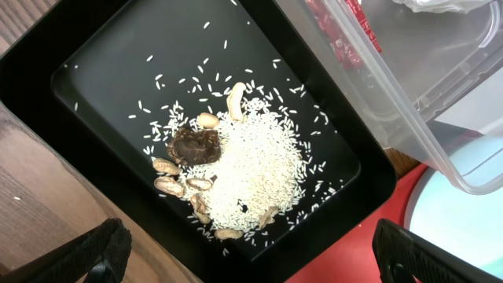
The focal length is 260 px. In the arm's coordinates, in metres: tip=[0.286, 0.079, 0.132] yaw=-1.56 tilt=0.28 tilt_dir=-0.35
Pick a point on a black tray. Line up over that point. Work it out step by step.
Black tray: pixel (93, 137)
Spot straight below the gripper: (235, 150)
Error right in the picture: about -0.121 m
Error up in the picture: about 0.012 m
Picture right, in the arm's axes = (cos(yaw), sin(yaw)) = (cos(-1.56), sin(-1.56)) = (0.011, -1.000)
Picture up, in the arm's axes = (-sin(yaw), cos(yaw)) = (1.000, 0.011)
Move = error right * picture right + error up * picture up = -0.121 * (0.011, -1.000) + 0.012 * (1.000, 0.011) = (0.011, 0.121) m
Target = tip + move = (0.286, 0.079) + (0.011, 0.121) = (0.297, 0.200) m
Distance to move = sqrt(0.011^2 + 0.121^2) = 0.121 m
Lined up before moving (within 0.02 m)? 0.121 >= 0.02, so no
